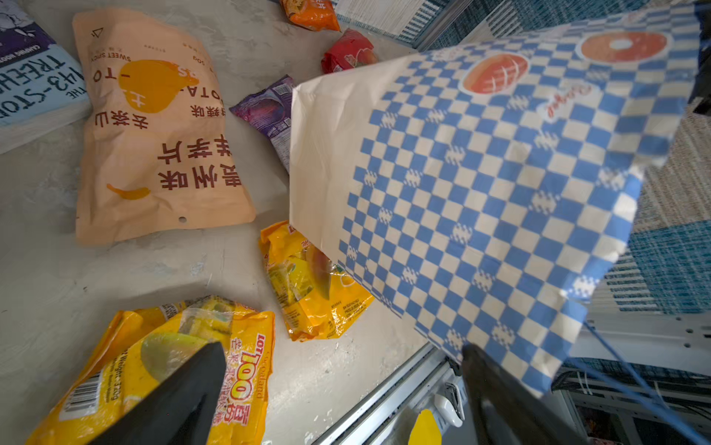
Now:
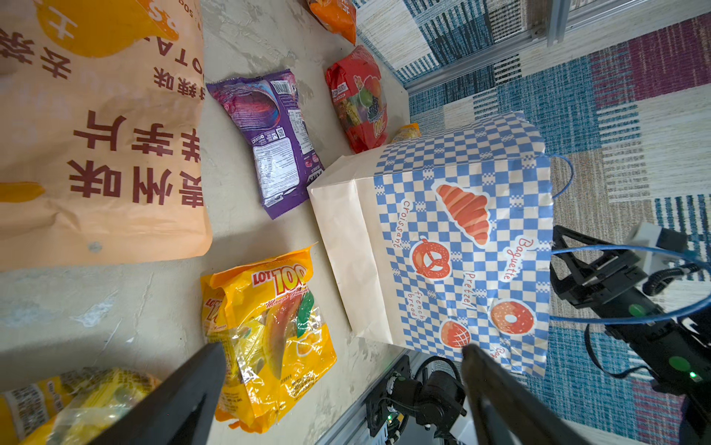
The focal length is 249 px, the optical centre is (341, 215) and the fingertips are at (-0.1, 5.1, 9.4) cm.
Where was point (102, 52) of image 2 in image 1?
[160, 107]
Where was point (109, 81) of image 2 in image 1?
[168, 123]
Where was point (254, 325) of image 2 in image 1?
[297, 261]
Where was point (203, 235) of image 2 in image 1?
[247, 205]
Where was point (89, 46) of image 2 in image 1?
[153, 106]
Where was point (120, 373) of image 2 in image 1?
[214, 296]
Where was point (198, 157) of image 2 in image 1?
[229, 152]
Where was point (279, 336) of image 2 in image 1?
[322, 270]
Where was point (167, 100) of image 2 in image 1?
[202, 123]
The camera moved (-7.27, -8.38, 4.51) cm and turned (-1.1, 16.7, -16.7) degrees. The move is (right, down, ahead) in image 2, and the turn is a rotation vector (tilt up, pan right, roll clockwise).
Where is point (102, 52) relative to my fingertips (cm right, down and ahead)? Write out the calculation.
Same point in image 1: (160, 107)
Lens distortion: small
Corrected for the turn = (160, 107) rotated by (1.1, -16.7, 16.7) degrees = (72, -8)
Shift in y = -8 − 52 = -60 px
Pixels from centre = -8 − 215 = -223 px
Depth = (focal length × move down − pixels from centre × move ahead) / shift = (249 × (-8.38) − (-223) × 4.51) / (-60) = (-2086.62 − (-1005.73)) / (-60) = -1080.89 / (-60) = 18.0 cm
Right of the camera ≈ -17.3 cm
Down from the camera ≈ -11.1 cm
Offset = (right, down, depth) − fingertips = (-17.3, -11.1, 18.0) − (-0.1, 5.1, 9.4) = (-17.2, -16.2, 8.6) cm
Between the fingers? no
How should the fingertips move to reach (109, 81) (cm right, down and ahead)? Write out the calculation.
Same point in image 1: (168, 123)
Lens distortion: small
Corrected for the turn = (168, 123) rotated by (1.1, -16.7, 16.7) degrees = (78, 17)
Shift in y = 17 − 81 = -64 px
Pixels from centre = 17 − 215 = -198 px
Depth = (focal length × move down − pixels from centre × move ahead) / shift = (249 × (-8.38) − (-198) × 4.51) / (-64) = (-2086.62 − (-892.98)) / (-64) = -1193.64 / (-64) = 18.7 cm
Right of the camera ≈ -17.4 cm
Down from the camera ≈ -9.4 cm
Offset = (right, down, depth) − fingertips = (-17.4, -9.4, 18.7) − (-0.1, 5.1, 9.4) = (-17.3, -14.5, 9.3) cm
Between the fingers? no
